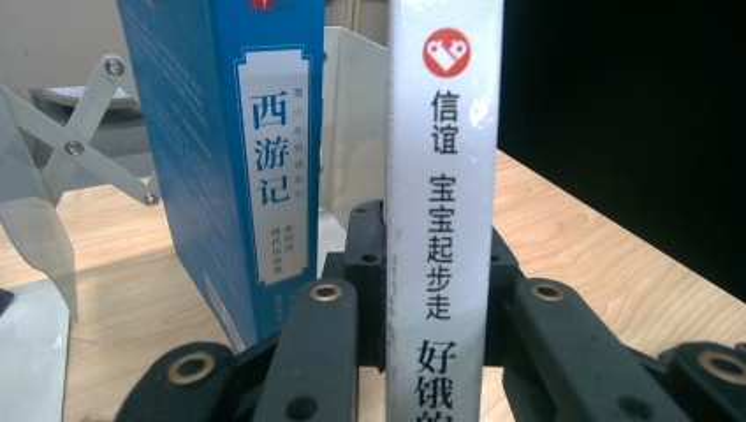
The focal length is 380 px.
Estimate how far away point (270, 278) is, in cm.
14.4
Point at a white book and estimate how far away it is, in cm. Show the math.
Position in the image: (446, 32)
Opposite edges: (388, 210), (492, 211)
Span in pixels = sqrt((492 - 388)^2 + (211 - 210)^2) = 104 px
Physical span ≈ 1.8 cm
Depth = focal length * physical span / span in pixels = 380 * 1.8 / 104 = 6.6 cm
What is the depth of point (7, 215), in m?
0.164
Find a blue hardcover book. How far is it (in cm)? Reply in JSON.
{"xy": [226, 57], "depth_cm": 9.4}
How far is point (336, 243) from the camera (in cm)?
34.0
